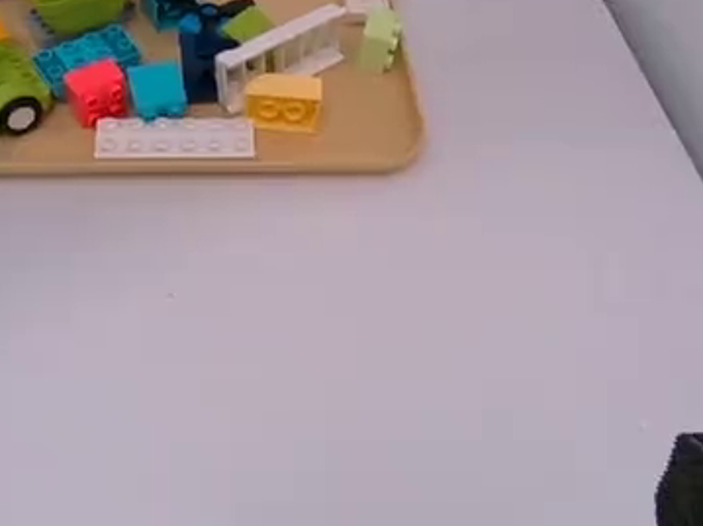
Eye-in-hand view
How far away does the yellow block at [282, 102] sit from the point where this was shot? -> 48.1 centimeters
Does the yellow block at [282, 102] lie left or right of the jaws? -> left
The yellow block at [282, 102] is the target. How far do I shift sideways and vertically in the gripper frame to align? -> left by 1.1 centimeters, then down by 8.2 centimeters
